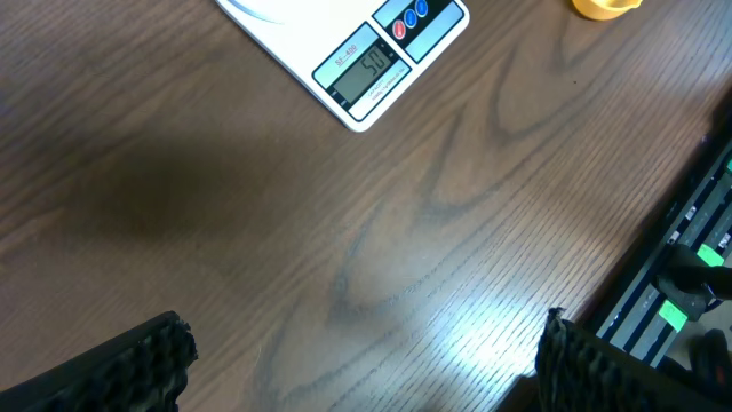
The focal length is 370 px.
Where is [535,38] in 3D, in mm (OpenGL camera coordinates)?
(159, 160, -350)

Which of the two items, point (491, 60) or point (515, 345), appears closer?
point (515, 345)

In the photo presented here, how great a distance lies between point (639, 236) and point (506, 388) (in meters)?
0.19

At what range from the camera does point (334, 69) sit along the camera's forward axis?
0.30 m

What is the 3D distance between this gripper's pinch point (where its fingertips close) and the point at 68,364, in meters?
0.06

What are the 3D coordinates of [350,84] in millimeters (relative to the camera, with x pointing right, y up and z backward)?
(-15, 100, -303)

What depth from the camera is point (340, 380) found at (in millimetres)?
294

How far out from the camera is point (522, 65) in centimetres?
34.5

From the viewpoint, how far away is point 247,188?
301mm

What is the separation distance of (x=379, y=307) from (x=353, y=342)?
34 mm

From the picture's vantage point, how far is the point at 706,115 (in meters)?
0.36

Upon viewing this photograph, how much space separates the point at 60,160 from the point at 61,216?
0.144ft

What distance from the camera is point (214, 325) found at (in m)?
0.29

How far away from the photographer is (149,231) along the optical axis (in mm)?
287

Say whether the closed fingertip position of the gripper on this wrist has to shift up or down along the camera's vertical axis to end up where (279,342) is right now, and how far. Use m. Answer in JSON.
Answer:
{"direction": "down", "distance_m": 0.073}

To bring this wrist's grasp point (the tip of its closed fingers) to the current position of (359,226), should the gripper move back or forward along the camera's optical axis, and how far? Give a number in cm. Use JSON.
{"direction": "forward", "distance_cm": 21.4}

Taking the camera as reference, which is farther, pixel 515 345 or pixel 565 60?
pixel 565 60

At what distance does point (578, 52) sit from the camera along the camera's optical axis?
355mm

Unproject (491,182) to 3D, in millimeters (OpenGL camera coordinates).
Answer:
(108, 21, -329)

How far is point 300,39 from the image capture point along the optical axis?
301mm

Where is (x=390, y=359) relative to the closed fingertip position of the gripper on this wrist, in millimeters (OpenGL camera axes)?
(19, -90, -205)

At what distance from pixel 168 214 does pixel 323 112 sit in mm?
149

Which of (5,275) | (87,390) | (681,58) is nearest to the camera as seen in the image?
(87,390)

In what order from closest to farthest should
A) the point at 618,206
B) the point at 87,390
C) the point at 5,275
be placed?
1. the point at 87,390
2. the point at 5,275
3. the point at 618,206

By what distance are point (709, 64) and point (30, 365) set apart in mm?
653

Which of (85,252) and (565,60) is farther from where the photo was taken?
(565,60)

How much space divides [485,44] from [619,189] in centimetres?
18.4
